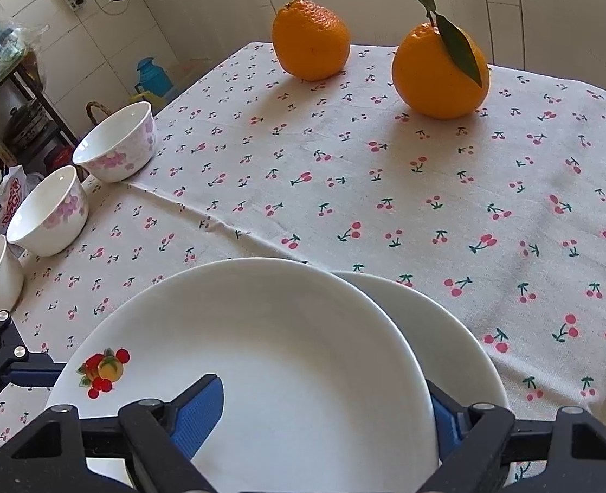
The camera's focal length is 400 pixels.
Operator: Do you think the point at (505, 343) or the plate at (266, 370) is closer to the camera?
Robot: Weighing the point at (505, 343) against the plate at (266, 370) for camera distance, the nearer is the plate at (266, 370).
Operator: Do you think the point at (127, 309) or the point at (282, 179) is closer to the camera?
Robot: Weighing the point at (127, 309) against the point at (282, 179) for camera distance, the nearer is the point at (127, 309).
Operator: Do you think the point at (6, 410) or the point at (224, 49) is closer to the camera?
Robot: Weighing the point at (6, 410) against the point at (224, 49) for camera distance, the nearer is the point at (6, 410).
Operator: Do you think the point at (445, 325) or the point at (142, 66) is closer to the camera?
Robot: Weighing the point at (445, 325) against the point at (142, 66) for camera distance, the nearer is the point at (445, 325).
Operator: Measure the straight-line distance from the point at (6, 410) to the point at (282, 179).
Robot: The distance of the point at (6, 410) from the point at (282, 179) is about 325 millimetres.
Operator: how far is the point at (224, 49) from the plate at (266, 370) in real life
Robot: The 3D distance between the plate at (266, 370) and the point at (224, 49) comes to 1742 millimetres.
